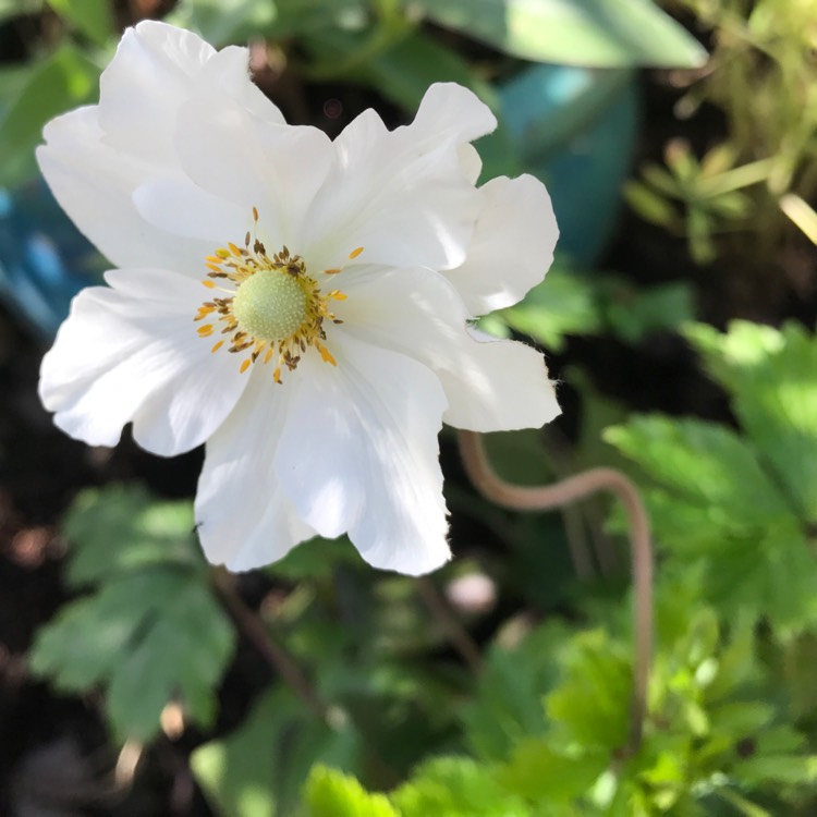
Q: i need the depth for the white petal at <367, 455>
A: approx. 18 centimetres
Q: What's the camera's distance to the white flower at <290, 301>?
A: approx. 18 centimetres
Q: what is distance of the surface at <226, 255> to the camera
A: approx. 18 centimetres
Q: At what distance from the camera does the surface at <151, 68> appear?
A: approx. 17 centimetres
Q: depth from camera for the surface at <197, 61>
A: approx. 17 centimetres
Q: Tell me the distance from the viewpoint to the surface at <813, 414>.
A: approx. 25 centimetres
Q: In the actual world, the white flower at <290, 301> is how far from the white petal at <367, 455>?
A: approx. 2 centimetres
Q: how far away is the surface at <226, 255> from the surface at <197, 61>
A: approx. 3 centimetres
